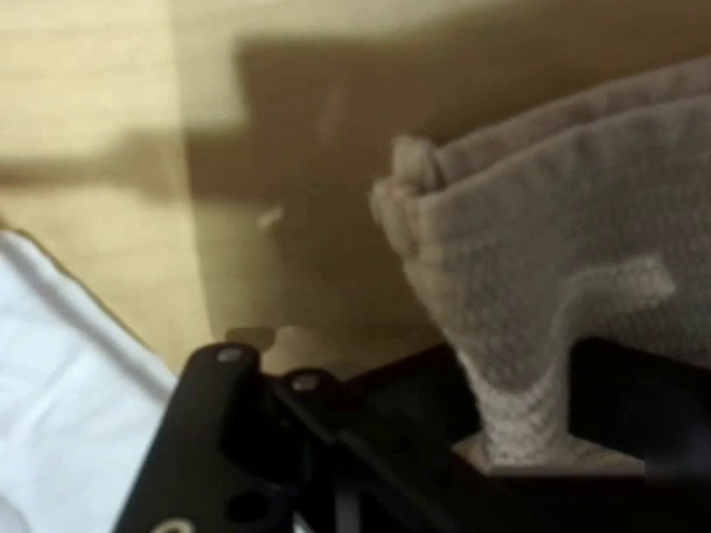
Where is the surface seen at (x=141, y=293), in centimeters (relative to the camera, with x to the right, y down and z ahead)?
(-5.0, 0.6, 15.5)

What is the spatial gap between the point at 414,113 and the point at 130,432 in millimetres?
115

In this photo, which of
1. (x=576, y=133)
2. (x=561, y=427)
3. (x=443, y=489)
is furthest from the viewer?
(x=561, y=427)

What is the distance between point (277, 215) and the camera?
138 mm

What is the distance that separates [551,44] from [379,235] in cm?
5.1

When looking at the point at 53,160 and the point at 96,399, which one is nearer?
the point at 53,160

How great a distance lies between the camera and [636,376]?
0.13 m

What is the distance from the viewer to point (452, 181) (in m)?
0.11

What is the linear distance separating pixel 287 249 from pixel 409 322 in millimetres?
32

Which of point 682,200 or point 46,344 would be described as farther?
point 46,344

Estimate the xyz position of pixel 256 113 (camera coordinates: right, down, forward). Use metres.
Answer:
(-0.019, -0.030, 0.128)

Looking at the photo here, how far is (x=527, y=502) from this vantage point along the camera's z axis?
7.7 cm

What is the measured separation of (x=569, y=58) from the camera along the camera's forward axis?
117mm

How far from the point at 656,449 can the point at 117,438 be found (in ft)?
0.44

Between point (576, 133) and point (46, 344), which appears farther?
point (46, 344)

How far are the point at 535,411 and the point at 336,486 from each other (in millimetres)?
46

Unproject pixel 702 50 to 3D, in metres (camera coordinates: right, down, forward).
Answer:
(0.064, -0.040, 0.114)

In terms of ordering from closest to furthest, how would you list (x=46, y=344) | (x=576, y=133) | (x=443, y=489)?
(x=443, y=489) → (x=576, y=133) → (x=46, y=344)

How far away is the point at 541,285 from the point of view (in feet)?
0.40

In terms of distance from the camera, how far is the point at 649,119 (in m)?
0.11

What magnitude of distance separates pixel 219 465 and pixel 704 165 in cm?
9.7

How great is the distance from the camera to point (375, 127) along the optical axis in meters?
0.13

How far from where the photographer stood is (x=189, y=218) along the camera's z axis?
14.2cm
